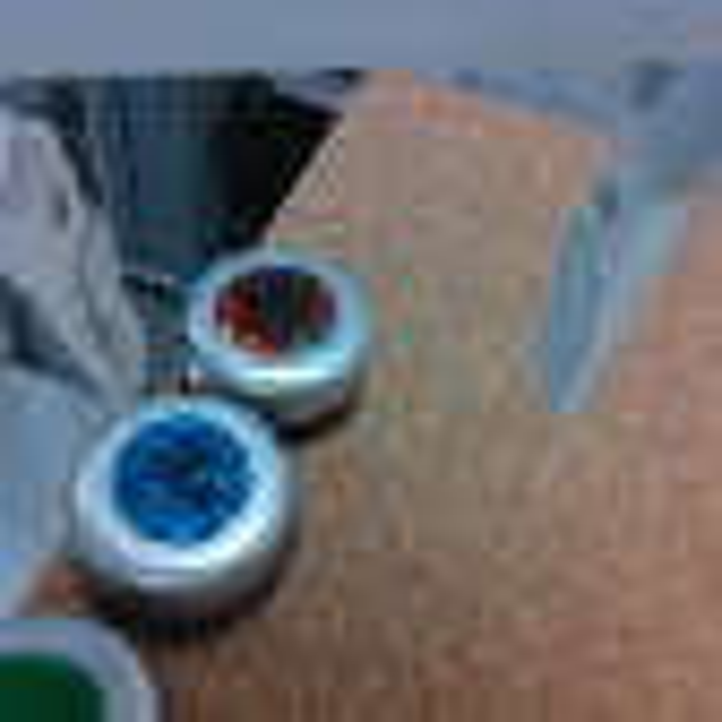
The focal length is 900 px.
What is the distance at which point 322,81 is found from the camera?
1.536m

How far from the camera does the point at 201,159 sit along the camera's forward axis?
58.59 inches

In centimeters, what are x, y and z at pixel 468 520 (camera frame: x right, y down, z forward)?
(3.5, 5.6, 32.0)

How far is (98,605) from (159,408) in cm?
6.6

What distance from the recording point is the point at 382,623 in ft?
0.967

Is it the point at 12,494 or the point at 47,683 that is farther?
the point at 12,494

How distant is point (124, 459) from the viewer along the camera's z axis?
276 millimetres

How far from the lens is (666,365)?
373mm

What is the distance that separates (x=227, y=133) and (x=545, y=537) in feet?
4.245

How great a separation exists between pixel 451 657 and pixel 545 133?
273 mm

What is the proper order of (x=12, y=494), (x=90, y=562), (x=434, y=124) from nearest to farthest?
(x=90, y=562) → (x=434, y=124) → (x=12, y=494)

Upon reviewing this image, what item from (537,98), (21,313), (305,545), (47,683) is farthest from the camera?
(537,98)

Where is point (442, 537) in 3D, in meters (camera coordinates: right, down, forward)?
(0.025, 0.061, 0.315)

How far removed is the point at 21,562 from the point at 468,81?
0.794 m

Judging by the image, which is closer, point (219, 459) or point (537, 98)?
point (219, 459)

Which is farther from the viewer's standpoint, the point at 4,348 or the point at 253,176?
the point at 253,176

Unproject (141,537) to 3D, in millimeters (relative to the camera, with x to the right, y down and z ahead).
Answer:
(-66, 51, 264)

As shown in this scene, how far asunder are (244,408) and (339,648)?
0.282ft

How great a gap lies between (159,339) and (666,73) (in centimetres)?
106.7

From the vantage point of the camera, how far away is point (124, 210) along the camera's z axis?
1626 mm

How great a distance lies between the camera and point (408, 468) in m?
0.330

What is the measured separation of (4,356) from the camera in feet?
3.297

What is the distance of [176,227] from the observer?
164.2 cm
